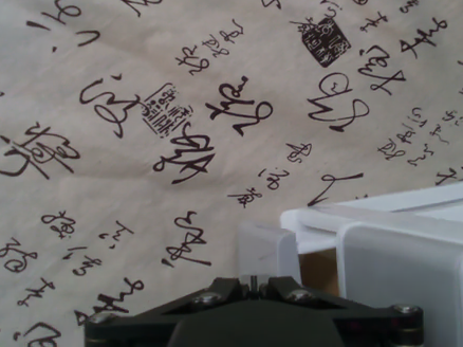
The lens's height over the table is 0.326 m.
